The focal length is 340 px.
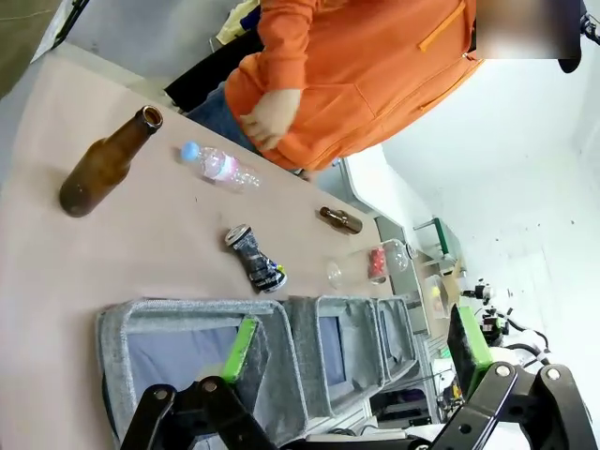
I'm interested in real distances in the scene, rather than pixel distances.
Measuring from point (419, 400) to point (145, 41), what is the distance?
3057 millimetres

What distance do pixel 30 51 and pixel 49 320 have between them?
0.522m

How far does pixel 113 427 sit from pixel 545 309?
12.780 feet

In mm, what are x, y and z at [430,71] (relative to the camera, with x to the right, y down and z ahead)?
(299, -362, 682)

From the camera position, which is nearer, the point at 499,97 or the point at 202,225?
the point at 202,225

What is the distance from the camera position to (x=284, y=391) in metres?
0.515

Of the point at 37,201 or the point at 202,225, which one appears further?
the point at 202,225

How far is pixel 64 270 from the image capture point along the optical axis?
338mm

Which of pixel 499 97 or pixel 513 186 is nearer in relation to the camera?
pixel 499 97

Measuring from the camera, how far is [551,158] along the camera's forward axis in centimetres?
307.6

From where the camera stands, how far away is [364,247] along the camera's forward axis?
1135 mm

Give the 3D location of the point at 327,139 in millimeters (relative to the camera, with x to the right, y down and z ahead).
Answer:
(67, -220, 803)

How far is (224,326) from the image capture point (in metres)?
0.512

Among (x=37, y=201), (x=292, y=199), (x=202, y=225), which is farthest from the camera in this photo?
(x=292, y=199)

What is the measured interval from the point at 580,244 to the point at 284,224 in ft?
12.031

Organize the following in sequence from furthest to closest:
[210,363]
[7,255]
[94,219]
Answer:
[210,363], [94,219], [7,255]

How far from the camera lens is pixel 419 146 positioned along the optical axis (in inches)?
127.83

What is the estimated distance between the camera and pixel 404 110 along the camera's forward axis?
2.541 ft

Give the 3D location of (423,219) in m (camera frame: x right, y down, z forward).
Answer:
(0.990, -0.082, 2.618)

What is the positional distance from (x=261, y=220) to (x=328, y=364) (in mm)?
351

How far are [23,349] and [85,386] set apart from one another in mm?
86

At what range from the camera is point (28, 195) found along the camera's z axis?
32.0cm

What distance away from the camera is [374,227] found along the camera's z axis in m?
1.303
